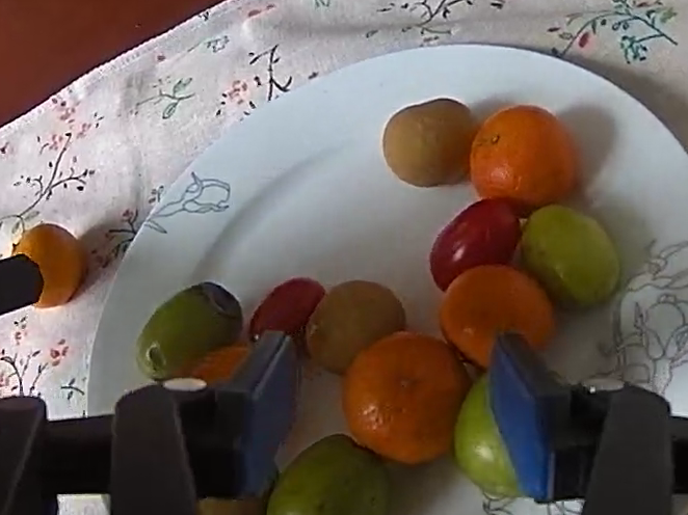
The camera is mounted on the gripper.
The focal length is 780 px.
> Which direction, left or right, would the orange at x=406, y=382 need to go to end up on the other side of the green fruit at x=567, y=251 as seen by the camera?
right
> As the camera sees it, on which side, right or left, is the orange at x=406, y=382 free to be touched without a sideways swipe also catching the green fruit at x=567, y=251?
left
